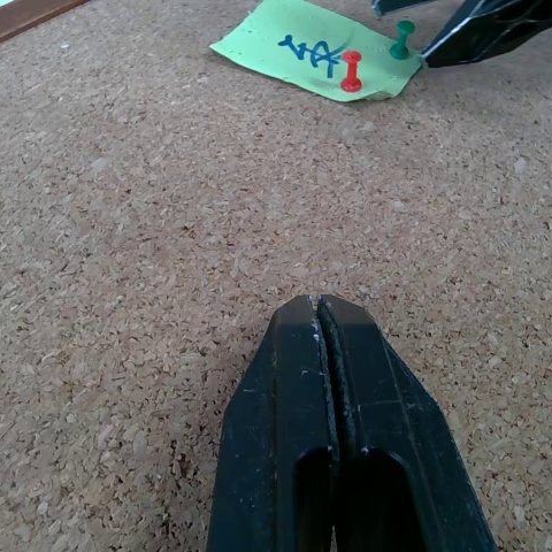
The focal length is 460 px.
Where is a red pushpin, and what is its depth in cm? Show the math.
Location: (352, 71)
Edges: (350, 51), (350, 92)
Apparent size = 92 − 51 = 41 px
Physical size ≈ 1.4 cm
Distance from the camera = focal length × physical size / apparent size = 460 × 1.4 / 41 = 15.7 cm
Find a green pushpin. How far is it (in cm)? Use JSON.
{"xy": [400, 39], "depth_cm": 17.5}
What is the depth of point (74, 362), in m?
0.10
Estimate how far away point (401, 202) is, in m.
0.13
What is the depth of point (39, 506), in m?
0.08
